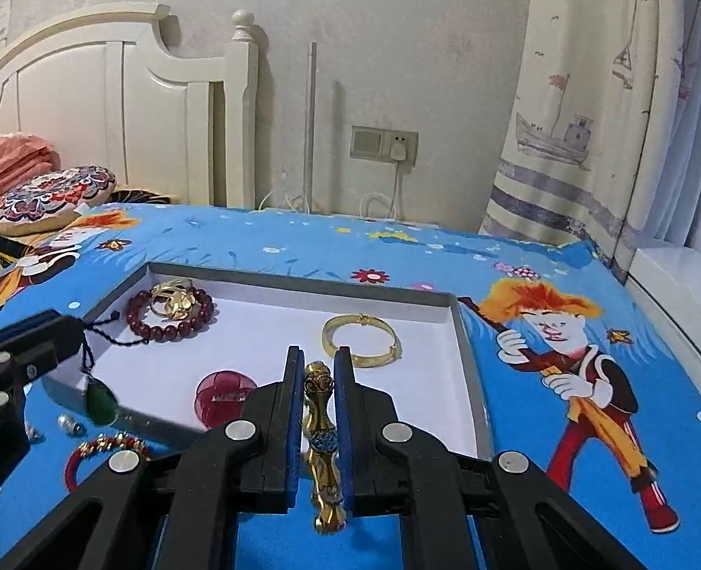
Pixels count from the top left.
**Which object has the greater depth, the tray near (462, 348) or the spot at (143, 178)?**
spot at (143, 178)

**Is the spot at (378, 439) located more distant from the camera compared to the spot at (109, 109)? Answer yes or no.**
No.

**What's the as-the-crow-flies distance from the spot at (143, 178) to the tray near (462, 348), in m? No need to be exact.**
1.10

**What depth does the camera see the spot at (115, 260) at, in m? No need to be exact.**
0.38

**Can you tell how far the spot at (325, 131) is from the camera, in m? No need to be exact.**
0.93

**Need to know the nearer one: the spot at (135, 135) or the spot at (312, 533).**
spot at (312, 533)

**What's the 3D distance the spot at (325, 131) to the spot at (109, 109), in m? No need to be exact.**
0.70

